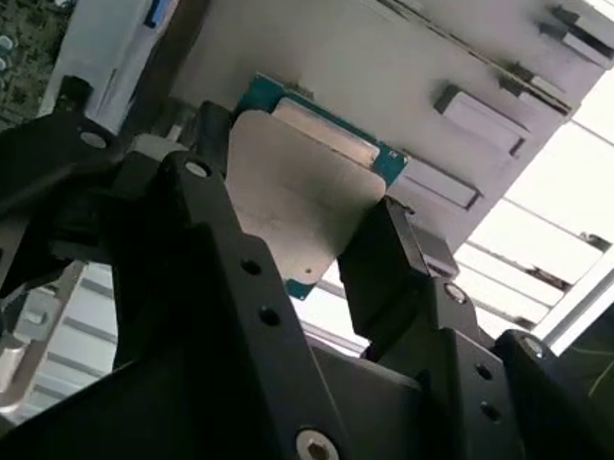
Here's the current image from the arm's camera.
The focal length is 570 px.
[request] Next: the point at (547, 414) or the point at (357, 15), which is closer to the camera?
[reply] point at (547, 414)
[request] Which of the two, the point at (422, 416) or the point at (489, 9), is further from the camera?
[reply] point at (489, 9)
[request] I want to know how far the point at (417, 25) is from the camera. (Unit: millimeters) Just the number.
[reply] 318
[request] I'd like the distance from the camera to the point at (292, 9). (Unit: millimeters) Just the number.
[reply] 309
